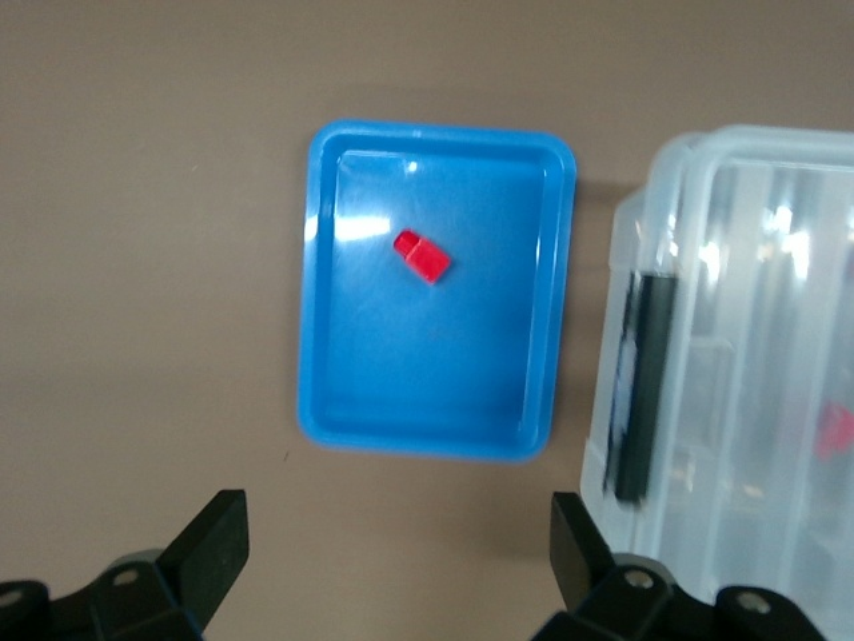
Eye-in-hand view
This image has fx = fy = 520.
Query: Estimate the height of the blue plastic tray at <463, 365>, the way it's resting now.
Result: 1.2 inches.
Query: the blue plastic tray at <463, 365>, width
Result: 10.5 inches.
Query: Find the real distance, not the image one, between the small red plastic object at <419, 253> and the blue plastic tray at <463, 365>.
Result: 5.1 inches.
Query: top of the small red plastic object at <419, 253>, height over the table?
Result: 1.1 inches.
